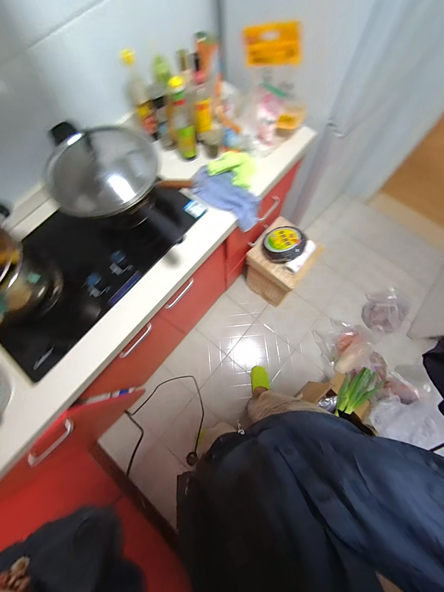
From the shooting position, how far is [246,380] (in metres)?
1.418

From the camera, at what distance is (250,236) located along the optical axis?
1.156 m

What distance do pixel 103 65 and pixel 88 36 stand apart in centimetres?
8.2

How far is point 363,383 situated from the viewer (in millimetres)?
1130

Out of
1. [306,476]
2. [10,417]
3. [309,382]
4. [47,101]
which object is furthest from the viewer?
[309,382]

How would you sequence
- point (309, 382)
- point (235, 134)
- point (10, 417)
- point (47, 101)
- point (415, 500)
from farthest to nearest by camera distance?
point (309, 382)
point (47, 101)
point (235, 134)
point (10, 417)
point (415, 500)

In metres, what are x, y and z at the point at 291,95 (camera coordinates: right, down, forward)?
(0.232, -0.664, 0.759)

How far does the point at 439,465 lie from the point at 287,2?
122.3cm

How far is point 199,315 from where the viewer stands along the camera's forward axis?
4.407 feet

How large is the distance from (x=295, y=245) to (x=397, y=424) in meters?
0.872

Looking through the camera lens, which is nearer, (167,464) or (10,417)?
(10,417)

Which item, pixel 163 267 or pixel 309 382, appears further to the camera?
pixel 309 382

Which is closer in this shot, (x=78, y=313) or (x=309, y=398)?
(x=78, y=313)

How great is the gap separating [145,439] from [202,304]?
81.5 cm

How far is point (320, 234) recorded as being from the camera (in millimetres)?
1604

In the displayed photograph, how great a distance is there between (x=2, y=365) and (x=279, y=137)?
1.159 meters

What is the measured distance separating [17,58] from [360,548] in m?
1.437

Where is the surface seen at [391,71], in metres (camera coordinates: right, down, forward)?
(0.742, -0.987, 1.004)

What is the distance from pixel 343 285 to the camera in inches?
61.87

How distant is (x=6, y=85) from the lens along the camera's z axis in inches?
31.62

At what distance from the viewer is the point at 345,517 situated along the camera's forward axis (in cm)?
20.5

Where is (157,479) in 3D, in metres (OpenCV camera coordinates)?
(-0.351, 0.999, 1.248)

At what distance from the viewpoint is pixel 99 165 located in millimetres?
643
